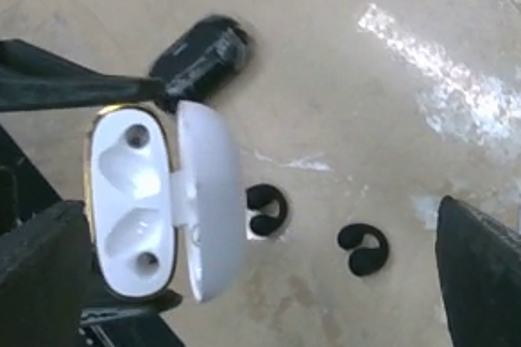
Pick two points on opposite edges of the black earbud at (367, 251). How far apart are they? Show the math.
Real size ≈ 2.5 cm
Endpoints: (354, 224), (376, 271)
Apparent size = √((376 − 354)² + (271 − 224)²) = 52 px
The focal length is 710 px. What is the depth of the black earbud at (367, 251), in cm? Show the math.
Distance from the camera = focal length × real size ÷ apparent size = 710 × 2.5 ÷ 52 = 34.1 cm
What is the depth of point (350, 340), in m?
0.34
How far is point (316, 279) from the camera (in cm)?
35.7
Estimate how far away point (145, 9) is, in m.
0.45
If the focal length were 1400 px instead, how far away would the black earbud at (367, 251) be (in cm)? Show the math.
Distance from the camera = focal length × real size ÷ apparent size = 1400 × 2.5 ÷ 52 = 67.3 cm
